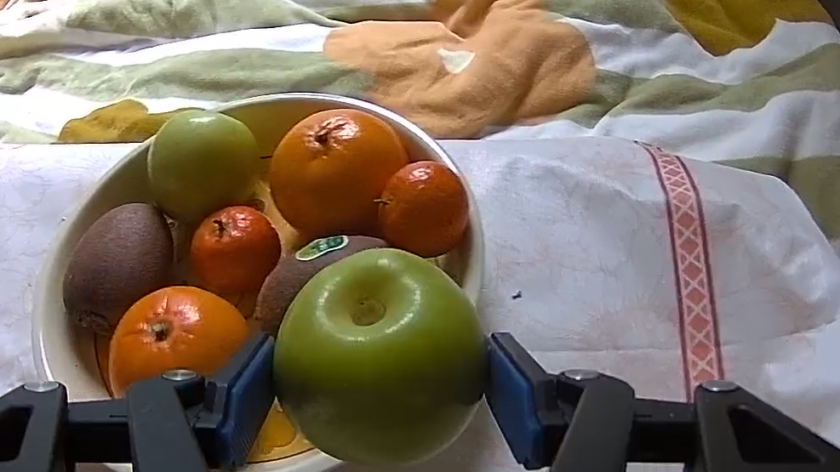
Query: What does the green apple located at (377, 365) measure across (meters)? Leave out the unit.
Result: 0.043
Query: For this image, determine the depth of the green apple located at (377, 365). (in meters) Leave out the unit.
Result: 0.117
